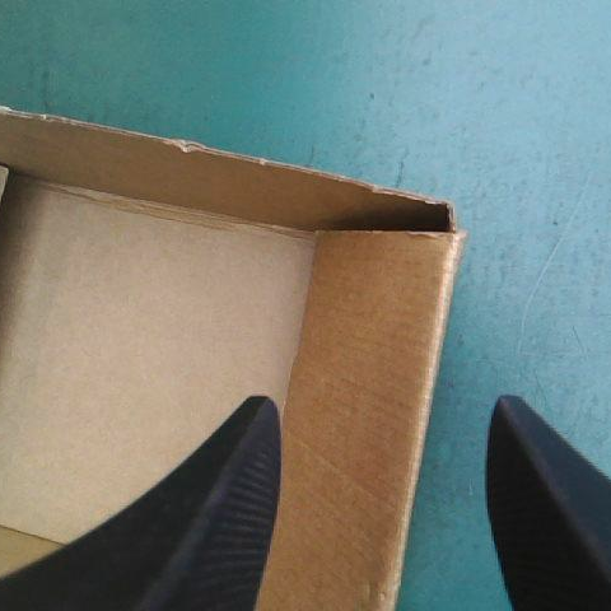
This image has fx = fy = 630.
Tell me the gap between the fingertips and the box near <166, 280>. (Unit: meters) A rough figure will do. 0.21 m
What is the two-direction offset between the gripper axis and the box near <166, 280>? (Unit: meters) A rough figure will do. left by 0.10 m, down by 0.04 m
